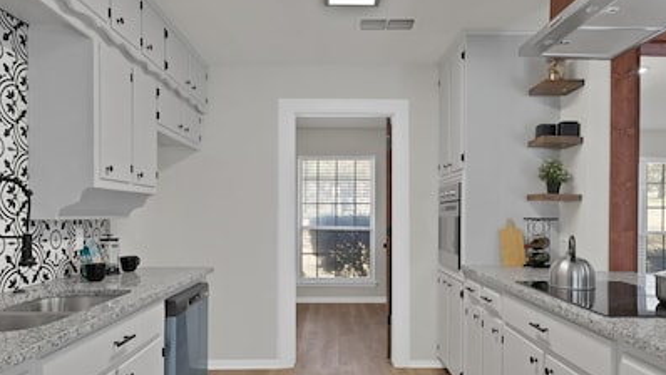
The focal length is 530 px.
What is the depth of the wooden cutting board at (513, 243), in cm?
375.9
